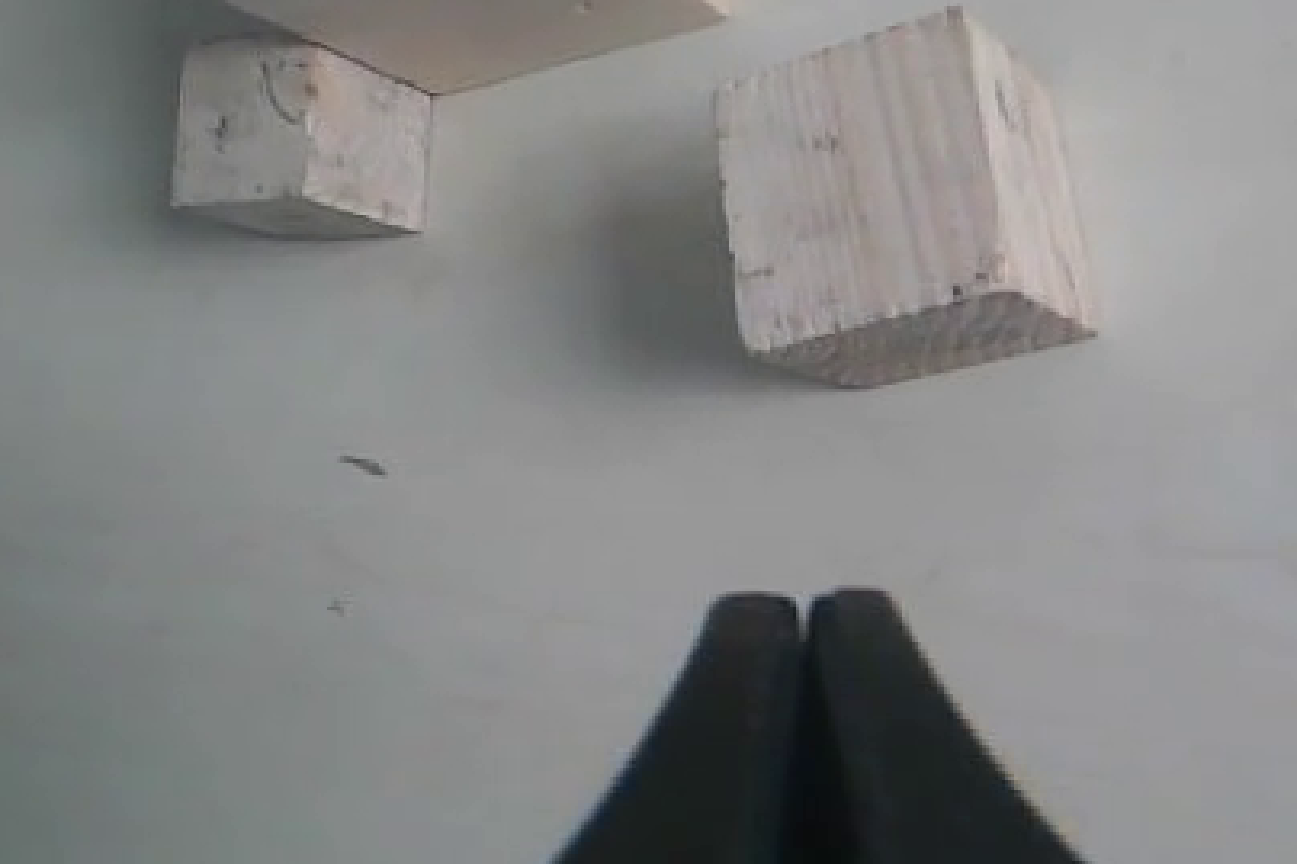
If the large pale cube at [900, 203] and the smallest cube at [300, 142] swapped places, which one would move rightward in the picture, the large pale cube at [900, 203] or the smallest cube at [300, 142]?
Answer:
the smallest cube
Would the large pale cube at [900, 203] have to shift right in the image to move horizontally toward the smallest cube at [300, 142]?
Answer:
no
